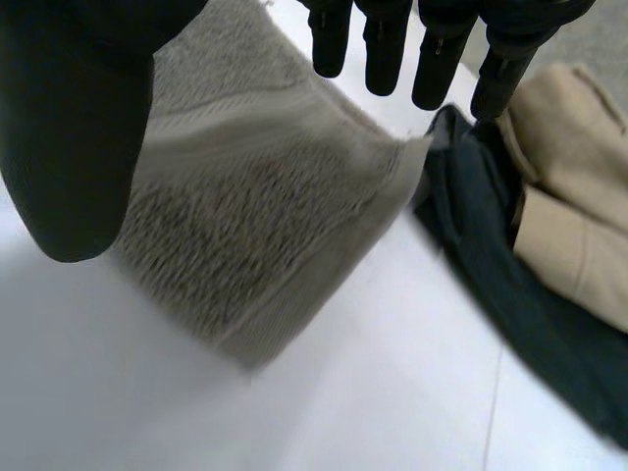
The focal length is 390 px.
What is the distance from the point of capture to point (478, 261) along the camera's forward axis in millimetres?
222

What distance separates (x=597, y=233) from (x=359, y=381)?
0.515 feet

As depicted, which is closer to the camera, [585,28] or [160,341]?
[160,341]

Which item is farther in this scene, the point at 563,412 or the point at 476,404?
the point at 563,412

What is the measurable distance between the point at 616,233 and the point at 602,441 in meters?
0.137

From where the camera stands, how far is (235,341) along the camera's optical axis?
0.144 m

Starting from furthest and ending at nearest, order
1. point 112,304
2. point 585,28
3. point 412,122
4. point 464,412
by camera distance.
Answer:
point 585,28 → point 412,122 → point 464,412 → point 112,304

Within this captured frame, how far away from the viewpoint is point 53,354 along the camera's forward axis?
0.110m

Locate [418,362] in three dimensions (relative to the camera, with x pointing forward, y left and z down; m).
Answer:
(0.190, -0.053, 0.064)

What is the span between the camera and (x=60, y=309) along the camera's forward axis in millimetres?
117

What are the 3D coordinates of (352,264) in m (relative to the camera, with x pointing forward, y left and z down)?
(0.191, -0.021, 0.016)

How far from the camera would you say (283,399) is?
14.2 centimetres

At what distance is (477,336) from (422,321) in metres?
0.045

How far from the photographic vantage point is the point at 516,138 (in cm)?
22.8

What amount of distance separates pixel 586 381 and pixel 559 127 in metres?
0.150

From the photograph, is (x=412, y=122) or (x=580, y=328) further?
(x=412, y=122)

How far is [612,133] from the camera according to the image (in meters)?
0.201

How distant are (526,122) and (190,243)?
19.7 centimetres

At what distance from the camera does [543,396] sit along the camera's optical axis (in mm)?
234

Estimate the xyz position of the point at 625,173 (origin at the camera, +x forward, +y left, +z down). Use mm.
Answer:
(198, -163, -31)

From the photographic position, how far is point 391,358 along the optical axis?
0.182 metres

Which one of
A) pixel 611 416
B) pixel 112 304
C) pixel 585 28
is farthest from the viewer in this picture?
pixel 585 28

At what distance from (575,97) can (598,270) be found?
3.73 inches
